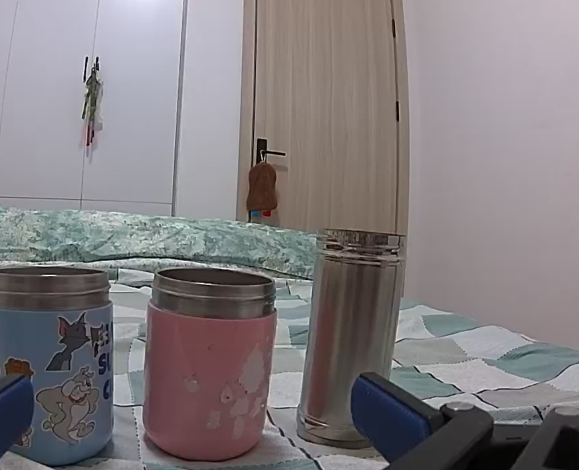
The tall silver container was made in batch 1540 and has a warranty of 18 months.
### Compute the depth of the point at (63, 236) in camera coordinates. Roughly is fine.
1.1m.

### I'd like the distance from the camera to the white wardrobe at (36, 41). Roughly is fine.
2.1m.

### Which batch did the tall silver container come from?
Batch 1540

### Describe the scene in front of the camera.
Three open metal containers stand in a row on a patchwork-patterned bed cover: a blue one with cartoon pictures, a pink one with worn patches and a tall silver one. Behind them are white cabinet doors, a light wooden door and a plain pale wall. Dark gripper parts show at the lower edges.

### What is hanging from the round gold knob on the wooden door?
The handle is a black lever; a brown item hangs there.

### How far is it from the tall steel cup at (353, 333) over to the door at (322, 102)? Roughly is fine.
2.3m.

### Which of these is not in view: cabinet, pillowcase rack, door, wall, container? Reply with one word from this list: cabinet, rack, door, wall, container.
Rack

